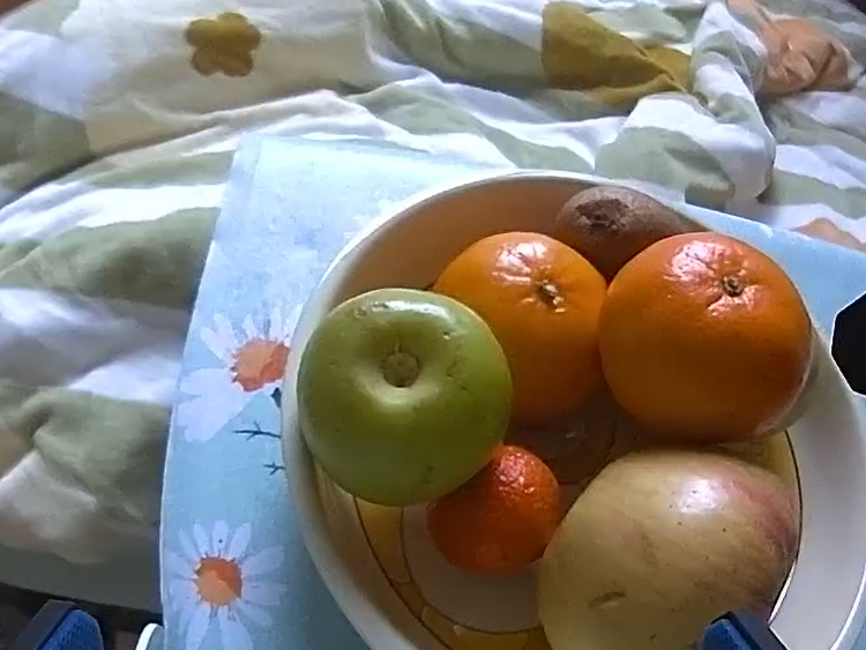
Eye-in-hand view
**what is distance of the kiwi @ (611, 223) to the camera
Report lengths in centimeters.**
20.3 cm

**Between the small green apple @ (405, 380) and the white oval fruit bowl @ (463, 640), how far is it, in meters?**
0.079 m

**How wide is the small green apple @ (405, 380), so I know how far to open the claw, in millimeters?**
50 mm

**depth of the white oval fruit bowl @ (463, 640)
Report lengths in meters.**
0.190 m

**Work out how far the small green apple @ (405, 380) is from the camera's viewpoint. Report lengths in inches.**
6.2 in

